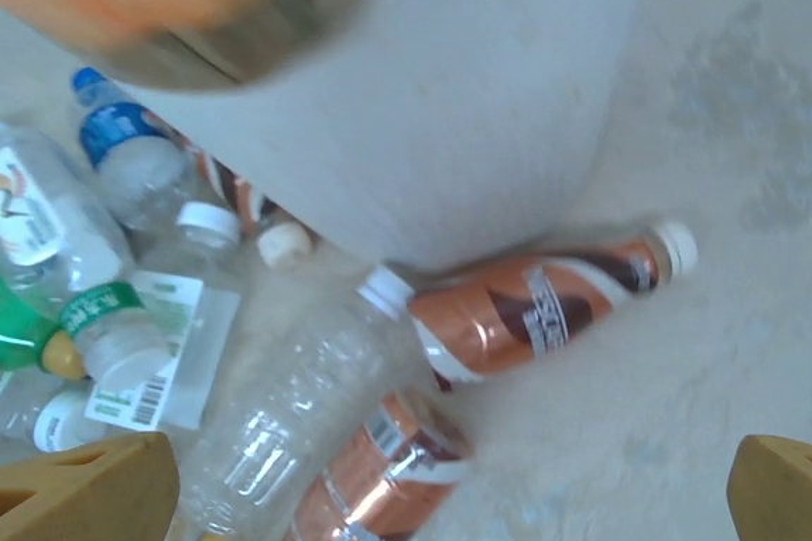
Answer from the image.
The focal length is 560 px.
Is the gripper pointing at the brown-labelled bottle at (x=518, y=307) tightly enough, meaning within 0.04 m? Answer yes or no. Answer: no
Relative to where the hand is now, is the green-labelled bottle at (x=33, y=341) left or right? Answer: left
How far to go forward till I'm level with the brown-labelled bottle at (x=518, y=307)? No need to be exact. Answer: approximately 0.17 m
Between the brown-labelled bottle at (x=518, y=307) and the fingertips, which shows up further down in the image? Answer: the fingertips
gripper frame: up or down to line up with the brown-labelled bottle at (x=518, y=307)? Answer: down
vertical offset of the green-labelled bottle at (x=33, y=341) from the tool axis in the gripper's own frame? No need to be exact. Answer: down by 0.11 m
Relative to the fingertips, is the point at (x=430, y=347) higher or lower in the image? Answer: higher
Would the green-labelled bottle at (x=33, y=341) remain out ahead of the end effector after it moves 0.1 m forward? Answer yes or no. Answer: yes
